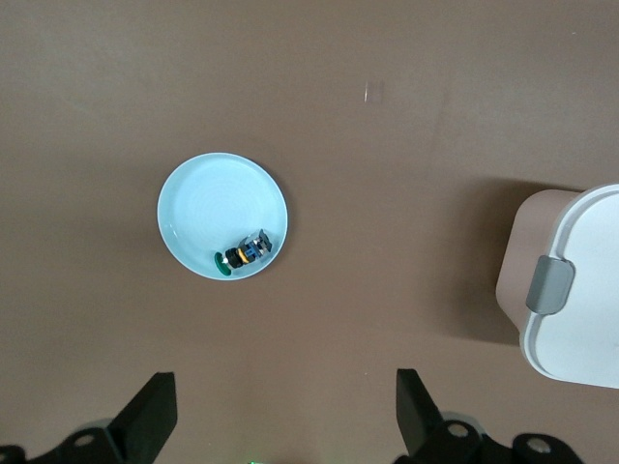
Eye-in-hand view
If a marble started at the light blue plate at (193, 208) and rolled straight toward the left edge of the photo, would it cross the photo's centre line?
No
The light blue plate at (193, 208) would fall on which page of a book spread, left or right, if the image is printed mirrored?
Right
